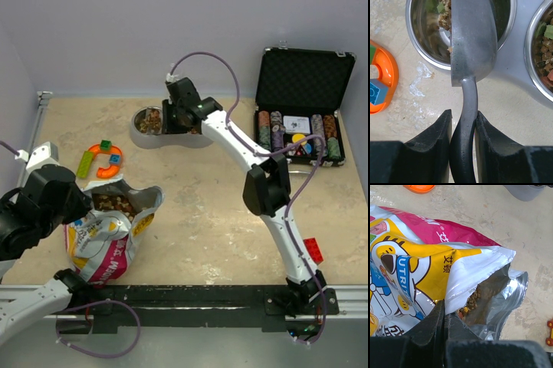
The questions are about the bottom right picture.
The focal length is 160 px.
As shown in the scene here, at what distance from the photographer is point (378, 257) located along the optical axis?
0.564ft

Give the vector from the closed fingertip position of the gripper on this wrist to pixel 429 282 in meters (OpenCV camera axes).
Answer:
(-0.016, -0.020, 0.006)

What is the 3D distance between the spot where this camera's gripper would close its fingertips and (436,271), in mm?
31

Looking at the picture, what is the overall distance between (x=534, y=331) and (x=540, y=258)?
0.255 m

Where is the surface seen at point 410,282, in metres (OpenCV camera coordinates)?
(-0.049, 0.006, 0.156)

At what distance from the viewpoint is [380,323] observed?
0.204 meters

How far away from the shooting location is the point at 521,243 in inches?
21.17

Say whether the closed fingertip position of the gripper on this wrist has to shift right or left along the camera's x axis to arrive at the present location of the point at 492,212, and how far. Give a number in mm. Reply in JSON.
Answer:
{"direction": "right", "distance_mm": 104}

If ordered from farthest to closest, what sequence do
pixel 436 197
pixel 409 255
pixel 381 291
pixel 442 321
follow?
pixel 436 197 > pixel 381 291 > pixel 409 255 > pixel 442 321

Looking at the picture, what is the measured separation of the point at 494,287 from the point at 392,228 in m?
0.150

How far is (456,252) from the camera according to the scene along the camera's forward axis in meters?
0.145

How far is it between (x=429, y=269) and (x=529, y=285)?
481mm

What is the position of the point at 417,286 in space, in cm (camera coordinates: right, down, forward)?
(-4.2, 0.9, 15.5)

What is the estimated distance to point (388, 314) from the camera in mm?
199

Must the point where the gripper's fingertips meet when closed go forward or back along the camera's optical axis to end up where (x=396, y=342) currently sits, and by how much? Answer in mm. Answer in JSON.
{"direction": "back", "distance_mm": 114}

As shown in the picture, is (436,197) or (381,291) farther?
(436,197)

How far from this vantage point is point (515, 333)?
1.785 feet

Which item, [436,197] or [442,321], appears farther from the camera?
[436,197]

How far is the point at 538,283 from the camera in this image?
1.890ft

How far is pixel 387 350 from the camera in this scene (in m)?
0.031

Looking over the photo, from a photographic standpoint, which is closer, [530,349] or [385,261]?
[530,349]

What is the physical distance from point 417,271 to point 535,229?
0.523 meters

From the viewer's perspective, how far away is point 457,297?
0.126 metres

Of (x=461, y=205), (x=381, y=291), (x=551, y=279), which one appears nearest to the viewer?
(x=381, y=291)

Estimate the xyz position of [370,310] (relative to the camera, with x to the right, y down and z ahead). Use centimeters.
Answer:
(-12.4, 4.6, 21.6)

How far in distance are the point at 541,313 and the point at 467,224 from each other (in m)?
0.406

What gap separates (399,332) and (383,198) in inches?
12.63
